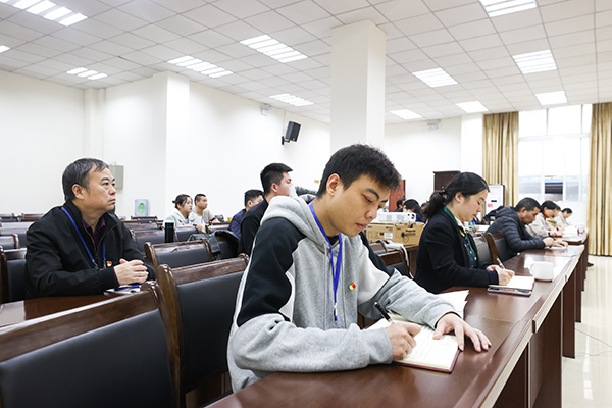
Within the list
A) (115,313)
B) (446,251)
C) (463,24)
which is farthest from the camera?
(463,24)

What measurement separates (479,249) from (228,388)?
6.95ft

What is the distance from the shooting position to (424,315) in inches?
45.6

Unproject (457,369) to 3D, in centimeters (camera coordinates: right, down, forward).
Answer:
(32, 36, 88)

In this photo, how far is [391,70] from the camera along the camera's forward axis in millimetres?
7188

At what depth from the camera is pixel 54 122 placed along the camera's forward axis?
26.8ft

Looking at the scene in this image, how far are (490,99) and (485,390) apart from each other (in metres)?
9.35

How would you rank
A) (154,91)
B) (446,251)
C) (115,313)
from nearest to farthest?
(115,313), (446,251), (154,91)

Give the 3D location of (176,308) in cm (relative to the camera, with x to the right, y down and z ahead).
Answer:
(-38, 31, 121)

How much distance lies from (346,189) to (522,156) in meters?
11.1

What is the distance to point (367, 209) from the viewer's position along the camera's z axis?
1092 mm

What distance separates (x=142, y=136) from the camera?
26.7ft

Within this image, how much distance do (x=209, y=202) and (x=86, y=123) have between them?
10.3 ft

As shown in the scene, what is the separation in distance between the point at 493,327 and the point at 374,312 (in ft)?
1.15

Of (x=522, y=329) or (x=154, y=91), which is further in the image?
(x=154, y=91)

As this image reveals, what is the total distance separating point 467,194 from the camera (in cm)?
234

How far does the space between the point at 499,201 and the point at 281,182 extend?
28.0ft

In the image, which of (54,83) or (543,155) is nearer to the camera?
(54,83)

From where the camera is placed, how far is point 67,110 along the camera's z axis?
845 centimetres

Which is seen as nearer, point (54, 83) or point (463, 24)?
point (463, 24)

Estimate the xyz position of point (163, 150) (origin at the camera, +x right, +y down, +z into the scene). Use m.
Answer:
(-2.65, -1.00, 7.62)

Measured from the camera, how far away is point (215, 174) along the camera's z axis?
342 inches

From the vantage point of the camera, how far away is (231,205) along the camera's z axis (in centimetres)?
909
